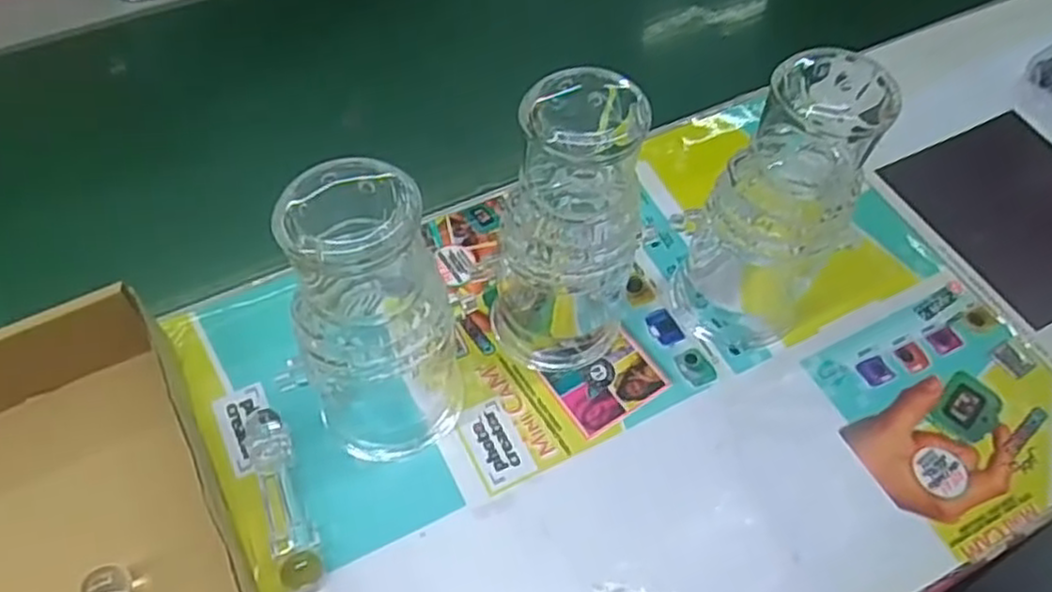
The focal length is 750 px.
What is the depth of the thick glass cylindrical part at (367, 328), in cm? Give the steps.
Edges: (333, 161), (407, 456)
Physical size: about 14.5 cm
Size in pixels = sqrt((407 - 333)^2 + (456 - 161)^2) = 304 px
Distance = focal length * physical size / size in pixels = 750 * 14.5 / 304 = 35.8 cm
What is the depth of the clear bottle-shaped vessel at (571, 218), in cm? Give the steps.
Edges: (592, 66), (552, 371)
Physical size: about 15.8 cm
Size in pixels = sqrt((592 - 552)^2 + (371 - 66)^2) = 308 px
Distance = focal length * physical size / size in pixels = 750 * 15.8 / 308 = 38.5 cm
